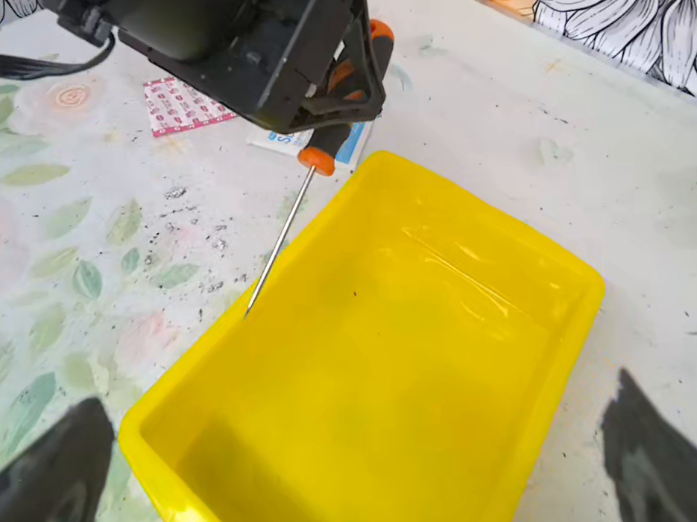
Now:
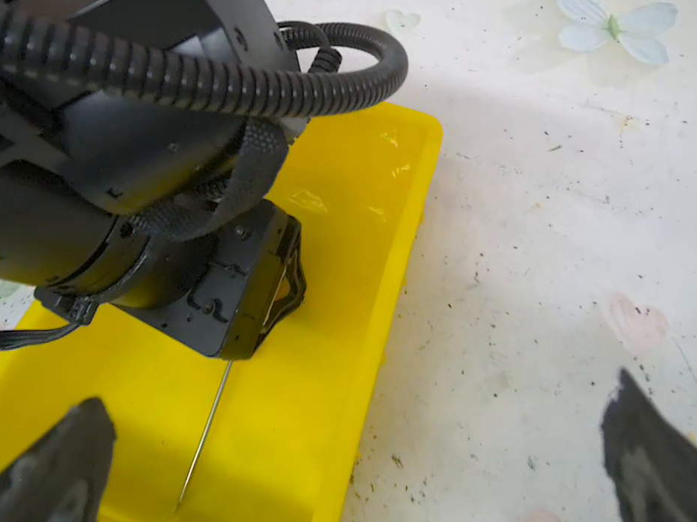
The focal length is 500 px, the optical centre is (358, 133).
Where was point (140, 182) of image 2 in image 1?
moved
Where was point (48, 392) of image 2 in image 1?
[206, 396]
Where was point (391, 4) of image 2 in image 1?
[547, 132]
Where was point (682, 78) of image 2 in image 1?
out of view
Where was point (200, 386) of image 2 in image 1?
[316, 438]
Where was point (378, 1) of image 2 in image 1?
[535, 125]
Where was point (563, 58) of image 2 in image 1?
out of view
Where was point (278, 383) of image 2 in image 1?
[391, 466]
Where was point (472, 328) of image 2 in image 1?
[585, 488]
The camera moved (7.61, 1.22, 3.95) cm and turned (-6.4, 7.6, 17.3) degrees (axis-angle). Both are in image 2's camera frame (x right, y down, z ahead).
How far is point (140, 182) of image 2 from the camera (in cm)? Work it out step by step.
Match in image 1: it moved, so can't triangulate
Depth by eye: about 12.9 cm
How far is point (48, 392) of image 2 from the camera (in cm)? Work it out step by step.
Match in image 1: (206, 396)
Lens distortion: small, but non-square pixels can throw off triangulation
Depth by eye: about 26.2 cm
